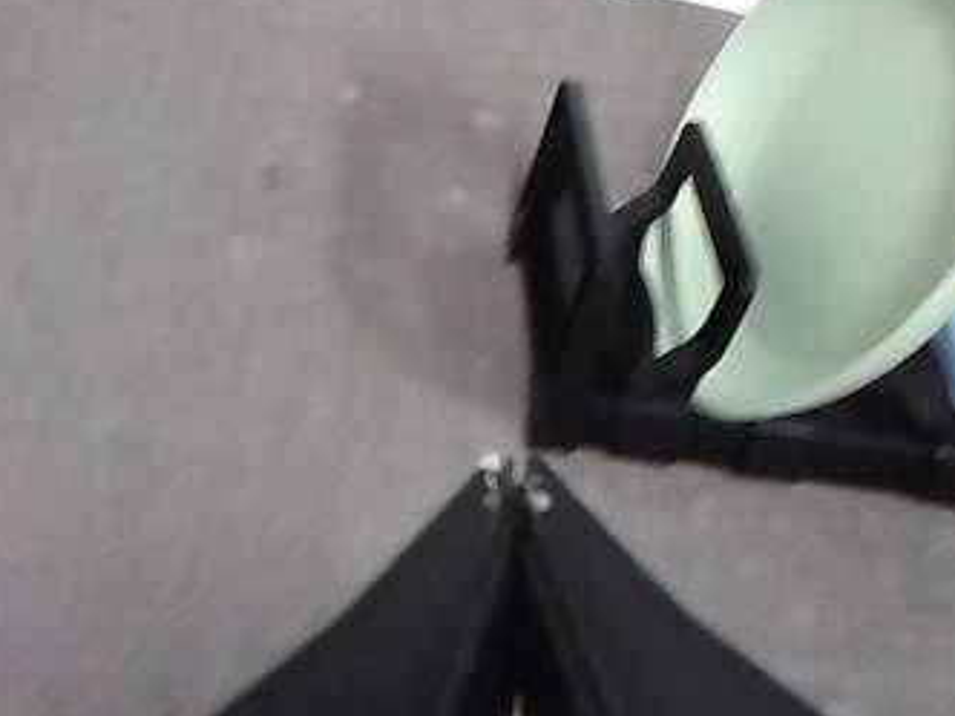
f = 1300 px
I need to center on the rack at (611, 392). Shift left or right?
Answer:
Right
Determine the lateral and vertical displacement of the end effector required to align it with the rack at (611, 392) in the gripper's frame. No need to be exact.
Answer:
0.03 m to the right, 0.13 m down
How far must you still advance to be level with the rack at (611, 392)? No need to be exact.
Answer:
0.28 m
